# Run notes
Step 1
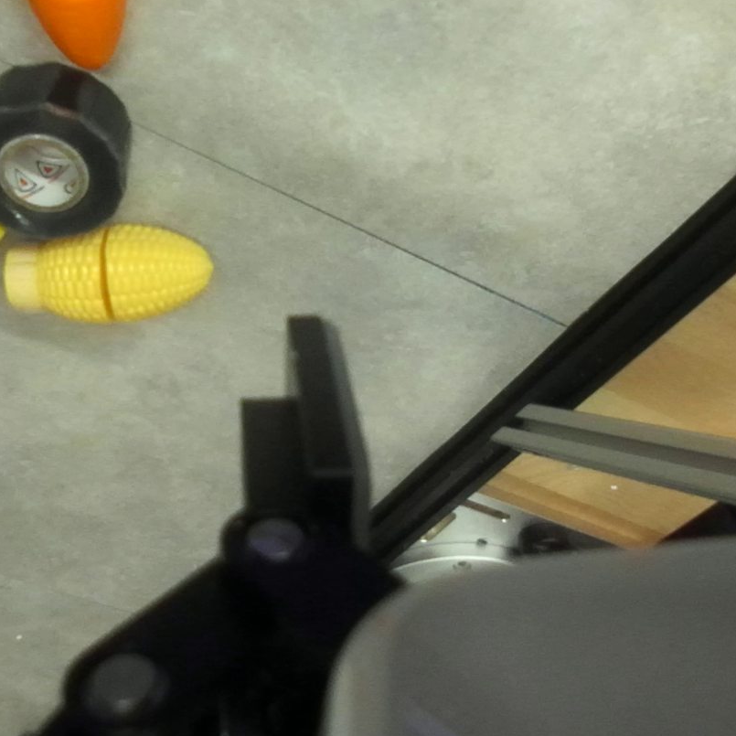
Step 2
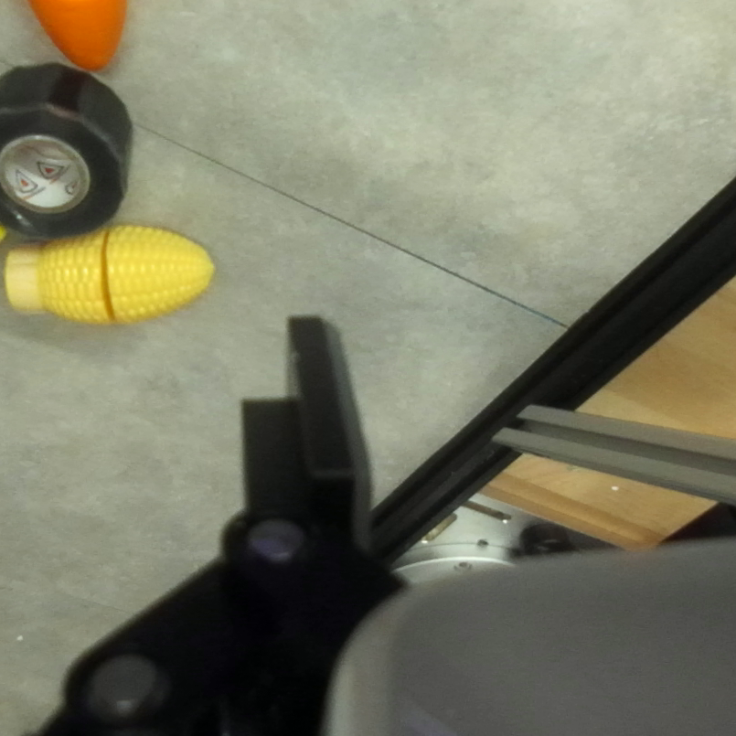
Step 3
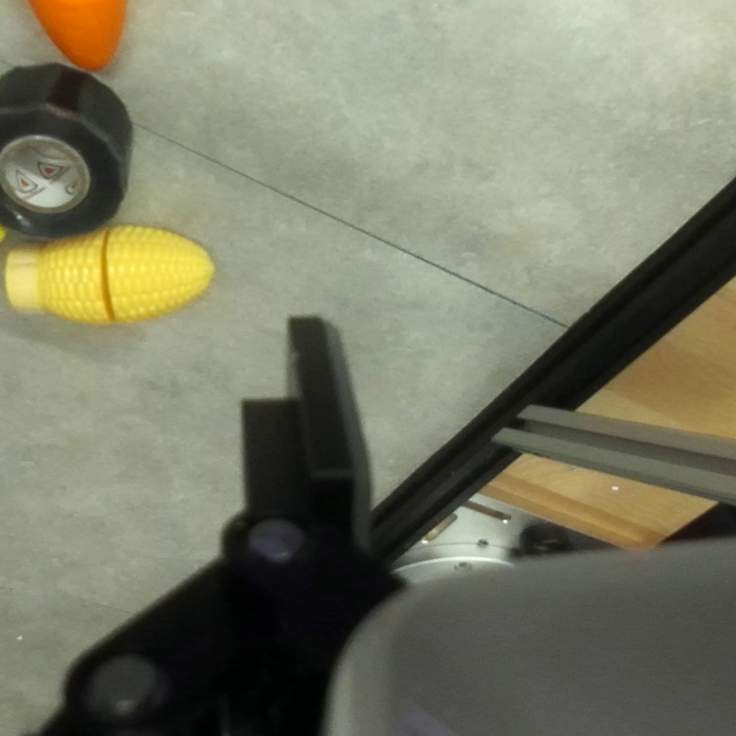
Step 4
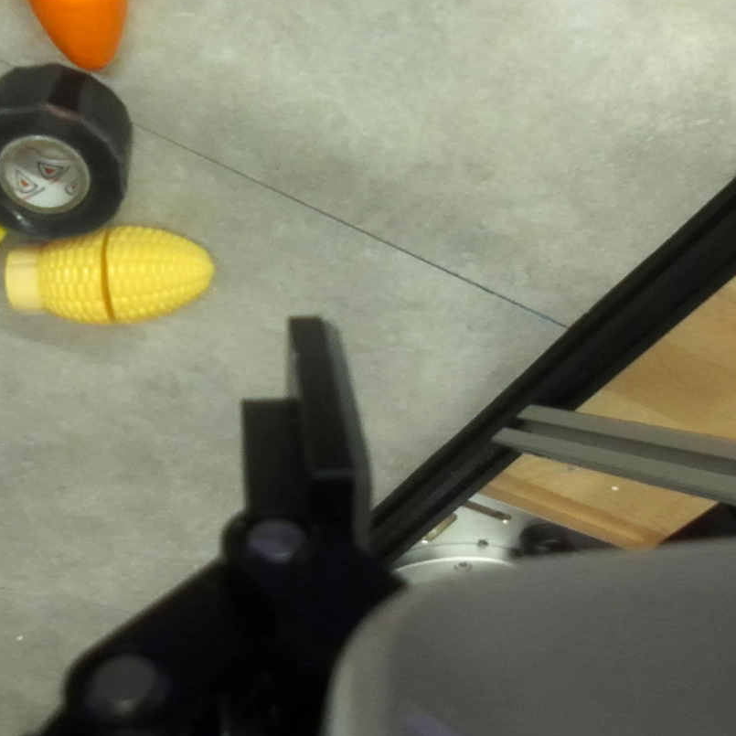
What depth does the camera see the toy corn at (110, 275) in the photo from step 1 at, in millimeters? Looks like 367 millimetres.
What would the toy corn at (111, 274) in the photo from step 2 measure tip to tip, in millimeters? Probably 79 millimetres.
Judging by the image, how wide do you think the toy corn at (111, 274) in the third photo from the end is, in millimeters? It's about 36 millimetres across.
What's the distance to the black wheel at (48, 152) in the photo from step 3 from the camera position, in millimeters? The camera is 329 millimetres from the black wheel at (48, 152) in the photo from step 3.
